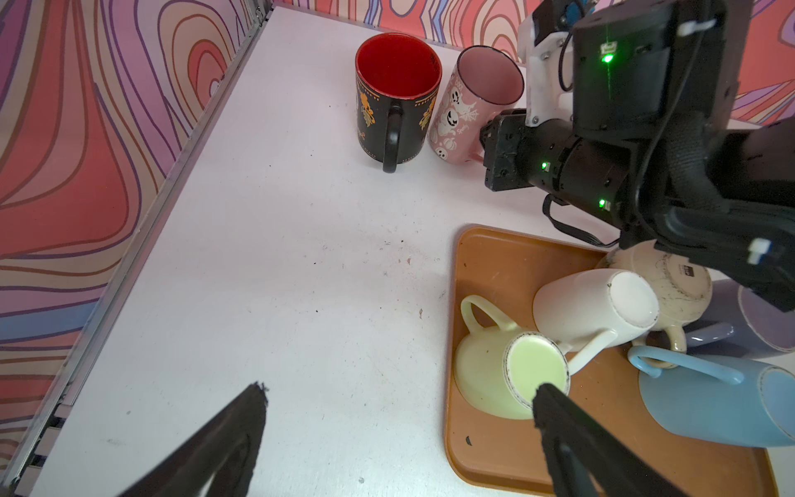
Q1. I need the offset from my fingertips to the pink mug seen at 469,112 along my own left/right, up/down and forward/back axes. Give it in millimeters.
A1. right by 85; up by 69; forward by 304

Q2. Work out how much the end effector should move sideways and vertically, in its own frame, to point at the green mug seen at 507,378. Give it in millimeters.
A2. right by 87; down by 103

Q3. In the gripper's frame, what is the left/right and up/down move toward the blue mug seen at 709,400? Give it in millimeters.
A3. right by 306; down by 164

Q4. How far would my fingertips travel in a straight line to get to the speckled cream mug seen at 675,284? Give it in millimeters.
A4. 354

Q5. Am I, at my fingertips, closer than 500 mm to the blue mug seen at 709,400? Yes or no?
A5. yes

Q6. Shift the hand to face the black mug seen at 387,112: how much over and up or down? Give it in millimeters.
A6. left by 13; up by 70

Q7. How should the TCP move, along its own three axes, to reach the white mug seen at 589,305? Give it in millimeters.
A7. right by 191; down by 89; forward by 160

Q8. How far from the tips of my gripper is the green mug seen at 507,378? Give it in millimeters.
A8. 163

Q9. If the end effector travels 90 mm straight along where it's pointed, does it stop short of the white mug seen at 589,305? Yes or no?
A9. yes

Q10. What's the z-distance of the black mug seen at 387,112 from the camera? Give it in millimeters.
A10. 320

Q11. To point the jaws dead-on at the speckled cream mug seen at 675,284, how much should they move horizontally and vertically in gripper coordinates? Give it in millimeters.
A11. right by 293; down by 80

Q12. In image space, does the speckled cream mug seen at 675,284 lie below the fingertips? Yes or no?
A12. no

